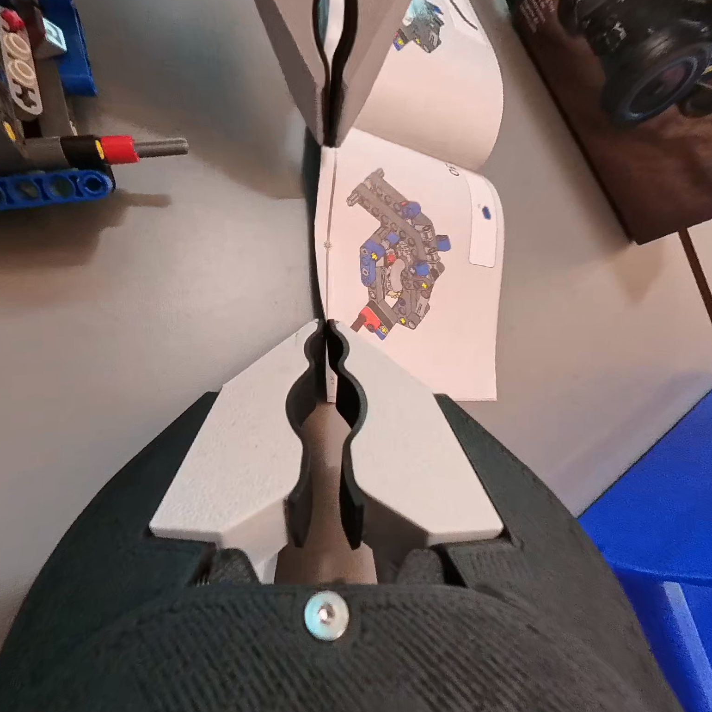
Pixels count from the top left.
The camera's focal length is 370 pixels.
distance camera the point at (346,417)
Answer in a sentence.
Along the camera's viewing axis, the point at (346,417) is 4.3 in out.
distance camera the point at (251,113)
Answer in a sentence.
Along the camera's viewing axis, the point at (251,113) is 6.1 in out.
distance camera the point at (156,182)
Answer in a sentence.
Along the camera's viewing axis, the point at (156,182) is 5.2 in out.
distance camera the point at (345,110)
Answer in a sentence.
Along the camera's viewing axis, the point at (345,110) is 5.2 in out.
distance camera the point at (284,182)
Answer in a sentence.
Along the camera's viewing axis, the point at (284,182) is 6.2 in out.
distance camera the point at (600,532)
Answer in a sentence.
Along the camera's viewing axis, the point at (600,532) is 7.6 in out.
